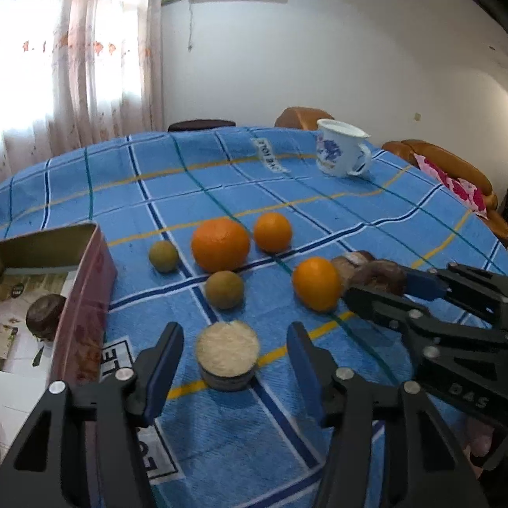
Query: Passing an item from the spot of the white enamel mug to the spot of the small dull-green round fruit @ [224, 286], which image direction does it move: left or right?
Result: Left
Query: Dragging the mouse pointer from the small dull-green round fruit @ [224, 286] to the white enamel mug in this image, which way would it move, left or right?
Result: Right
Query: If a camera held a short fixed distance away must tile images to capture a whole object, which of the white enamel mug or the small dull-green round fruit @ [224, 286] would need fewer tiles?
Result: The small dull-green round fruit
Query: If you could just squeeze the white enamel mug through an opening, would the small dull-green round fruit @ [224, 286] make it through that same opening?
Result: Yes
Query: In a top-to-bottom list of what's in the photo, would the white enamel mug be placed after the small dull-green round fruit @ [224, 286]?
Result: No
